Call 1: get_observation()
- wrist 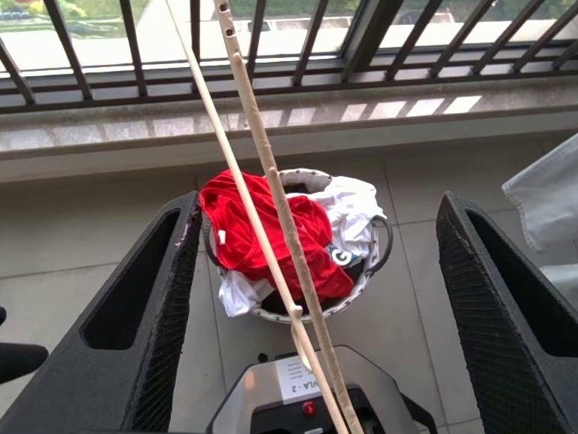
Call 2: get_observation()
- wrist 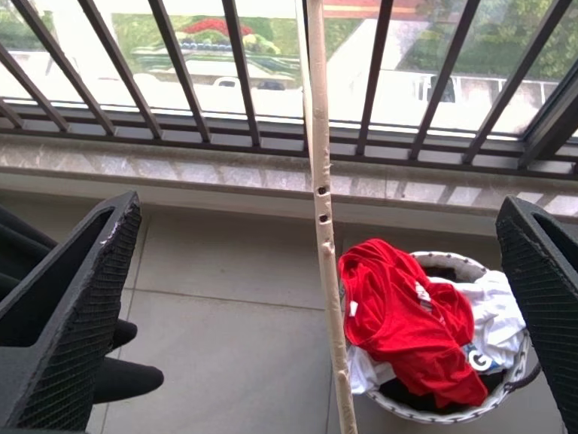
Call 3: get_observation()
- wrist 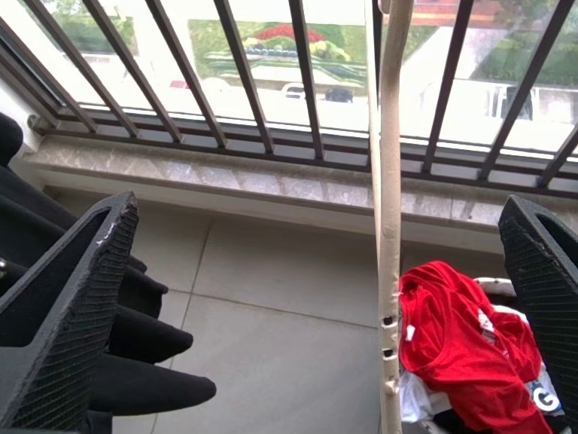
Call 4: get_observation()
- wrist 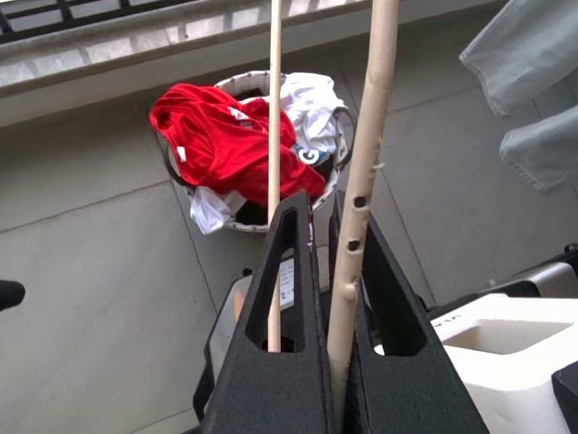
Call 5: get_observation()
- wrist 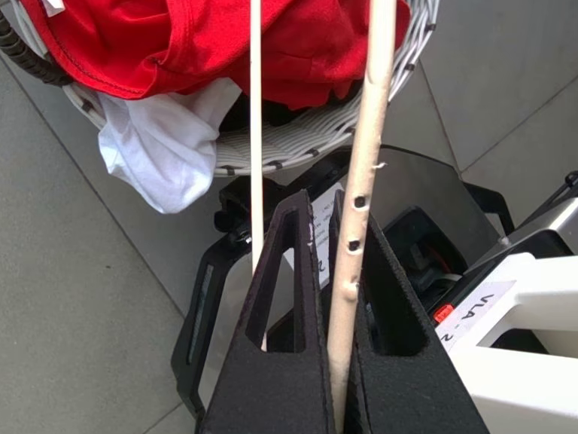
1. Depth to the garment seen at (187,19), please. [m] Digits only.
0.28
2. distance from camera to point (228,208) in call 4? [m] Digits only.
1.04
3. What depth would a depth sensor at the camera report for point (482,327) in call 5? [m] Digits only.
0.39
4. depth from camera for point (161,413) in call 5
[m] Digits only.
0.78
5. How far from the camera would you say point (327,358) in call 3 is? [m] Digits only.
1.34
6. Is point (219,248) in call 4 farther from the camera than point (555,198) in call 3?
yes
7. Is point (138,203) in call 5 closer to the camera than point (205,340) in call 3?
yes
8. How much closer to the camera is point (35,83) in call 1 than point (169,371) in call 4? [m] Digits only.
0.18
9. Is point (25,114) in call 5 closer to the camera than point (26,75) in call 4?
yes
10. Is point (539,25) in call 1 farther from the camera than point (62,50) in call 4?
yes
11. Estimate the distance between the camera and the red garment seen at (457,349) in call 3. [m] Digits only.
0.94
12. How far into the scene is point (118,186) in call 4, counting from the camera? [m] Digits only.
1.33
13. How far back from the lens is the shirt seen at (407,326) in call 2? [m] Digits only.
0.97
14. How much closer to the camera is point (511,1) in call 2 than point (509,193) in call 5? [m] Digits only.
0.36
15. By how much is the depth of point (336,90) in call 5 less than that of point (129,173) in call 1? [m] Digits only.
1.00
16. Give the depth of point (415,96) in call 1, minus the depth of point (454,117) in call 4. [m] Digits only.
-0.22
